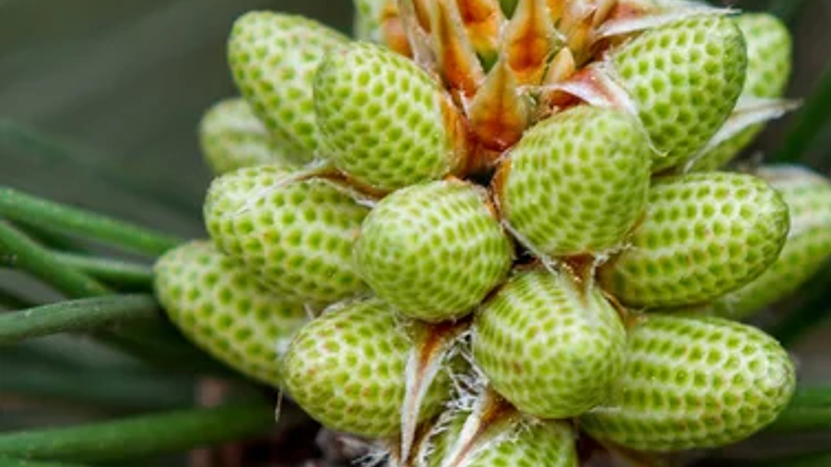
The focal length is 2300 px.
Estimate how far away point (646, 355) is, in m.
0.126
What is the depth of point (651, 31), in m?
0.126
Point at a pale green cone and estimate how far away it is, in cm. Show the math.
Pixel: (693, 386)
Endpoints: (583, 417), (790, 362)
Apparent span = √((790 - 583)² + (417 - 362)²) = 214 px
Real span ≈ 1.1 cm
Depth = focal length · real span / apparent span = 2300 · 1.1 / 214 = 11.8 cm
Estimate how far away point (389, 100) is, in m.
0.121
